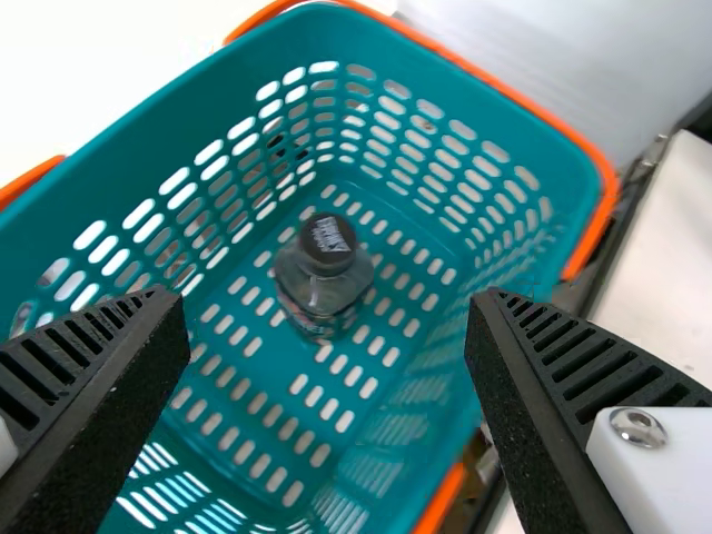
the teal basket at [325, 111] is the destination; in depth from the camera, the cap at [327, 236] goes farther
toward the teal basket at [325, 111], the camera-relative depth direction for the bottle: farther
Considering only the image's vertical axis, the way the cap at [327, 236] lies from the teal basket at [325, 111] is down.
